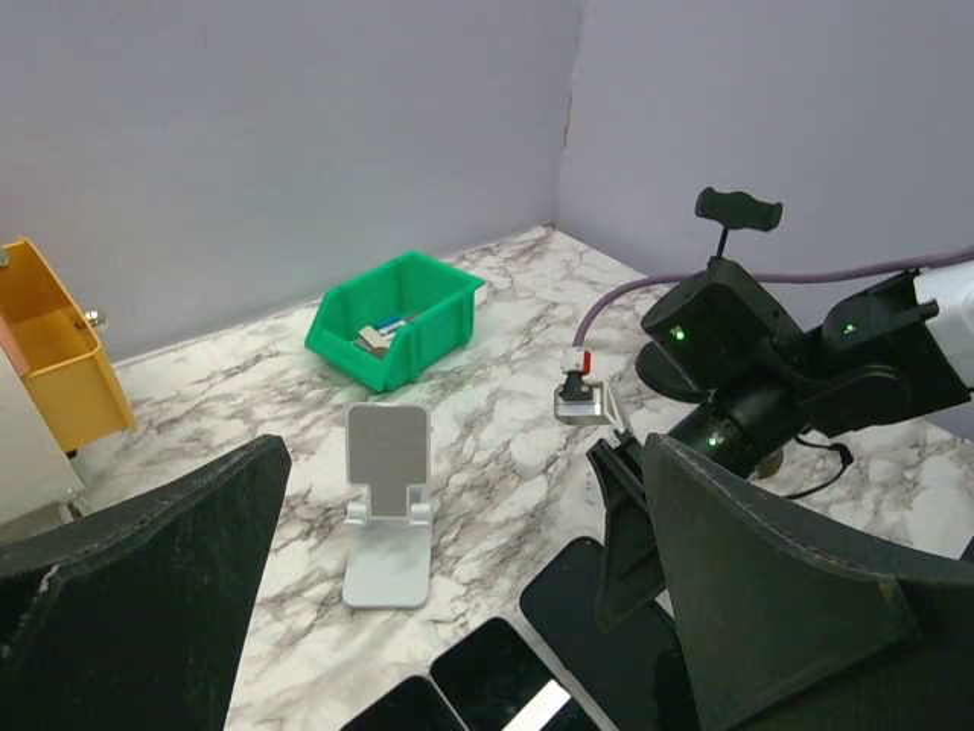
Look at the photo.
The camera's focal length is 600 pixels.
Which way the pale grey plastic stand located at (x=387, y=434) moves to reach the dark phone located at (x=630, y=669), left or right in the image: right.
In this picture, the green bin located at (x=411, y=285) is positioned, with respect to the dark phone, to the left.
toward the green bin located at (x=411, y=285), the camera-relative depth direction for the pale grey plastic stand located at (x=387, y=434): farther
